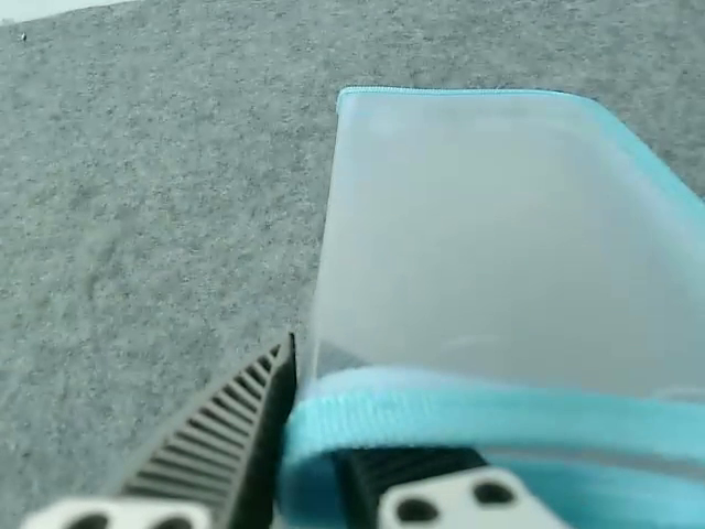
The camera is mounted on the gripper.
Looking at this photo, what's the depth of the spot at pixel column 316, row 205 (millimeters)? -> 255
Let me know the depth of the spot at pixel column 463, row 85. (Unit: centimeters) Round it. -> 29
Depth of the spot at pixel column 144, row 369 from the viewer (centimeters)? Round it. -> 22
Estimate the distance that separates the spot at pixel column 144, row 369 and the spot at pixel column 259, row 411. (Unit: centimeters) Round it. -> 15
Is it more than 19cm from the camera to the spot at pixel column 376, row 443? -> nope
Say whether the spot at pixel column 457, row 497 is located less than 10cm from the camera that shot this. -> yep
